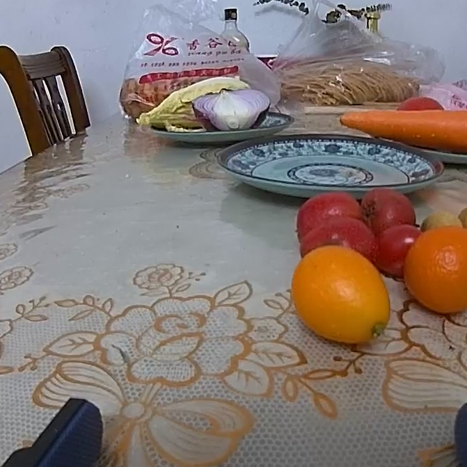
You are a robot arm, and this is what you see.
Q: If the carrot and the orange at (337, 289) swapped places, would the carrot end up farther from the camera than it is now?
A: No.
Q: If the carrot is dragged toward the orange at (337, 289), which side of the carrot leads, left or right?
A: Left.
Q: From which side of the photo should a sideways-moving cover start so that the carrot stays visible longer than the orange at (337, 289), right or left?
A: Left.
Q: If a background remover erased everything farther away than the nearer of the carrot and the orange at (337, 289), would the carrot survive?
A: No.
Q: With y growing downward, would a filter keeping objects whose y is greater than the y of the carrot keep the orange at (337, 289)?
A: Yes.
